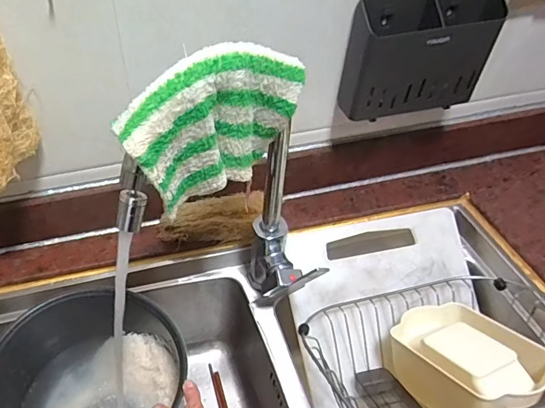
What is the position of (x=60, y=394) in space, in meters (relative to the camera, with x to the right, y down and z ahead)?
(-0.297, 0.266, 0.568)

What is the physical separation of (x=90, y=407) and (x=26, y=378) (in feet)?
0.318

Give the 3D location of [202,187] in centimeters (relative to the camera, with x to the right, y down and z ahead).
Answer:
(-6.7, -1.4, 41.8)

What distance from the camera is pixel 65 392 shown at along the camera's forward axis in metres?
0.574

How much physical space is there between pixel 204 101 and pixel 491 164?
64.8 centimetres

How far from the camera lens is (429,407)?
0.575 m

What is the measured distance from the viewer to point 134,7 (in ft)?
1.636

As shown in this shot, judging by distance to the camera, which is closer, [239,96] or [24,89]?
[239,96]

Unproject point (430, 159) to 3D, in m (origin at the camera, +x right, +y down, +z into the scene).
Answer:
(0.258, -0.069, 0.821)

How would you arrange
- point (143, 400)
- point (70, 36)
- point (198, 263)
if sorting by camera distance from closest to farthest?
point (70, 36), point (143, 400), point (198, 263)

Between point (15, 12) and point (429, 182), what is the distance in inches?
25.53

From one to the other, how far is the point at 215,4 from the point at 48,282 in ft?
1.384

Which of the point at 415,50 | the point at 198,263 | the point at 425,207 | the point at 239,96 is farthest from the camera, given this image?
the point at 425,207

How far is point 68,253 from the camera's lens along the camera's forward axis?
2.038ft

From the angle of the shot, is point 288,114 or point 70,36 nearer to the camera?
point 288,114

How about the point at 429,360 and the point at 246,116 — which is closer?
the point at 246,116

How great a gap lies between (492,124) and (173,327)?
0.619 meters

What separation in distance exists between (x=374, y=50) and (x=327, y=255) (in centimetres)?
27.4

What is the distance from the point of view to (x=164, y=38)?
1.736ft

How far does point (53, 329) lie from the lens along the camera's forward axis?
22.51 inches

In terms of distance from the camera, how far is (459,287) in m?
0.692

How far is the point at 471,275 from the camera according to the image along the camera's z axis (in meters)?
0.711

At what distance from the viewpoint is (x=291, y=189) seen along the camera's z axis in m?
0.740
